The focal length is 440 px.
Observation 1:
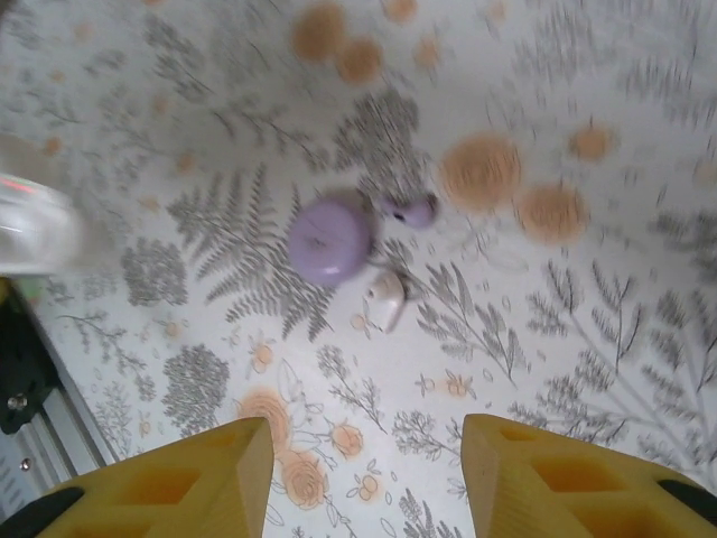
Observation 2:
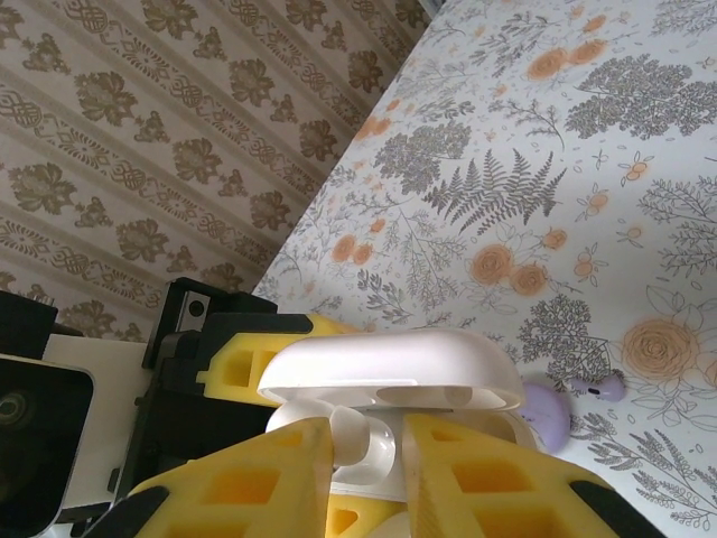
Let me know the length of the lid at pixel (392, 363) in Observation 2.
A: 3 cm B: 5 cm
B: 5 cm

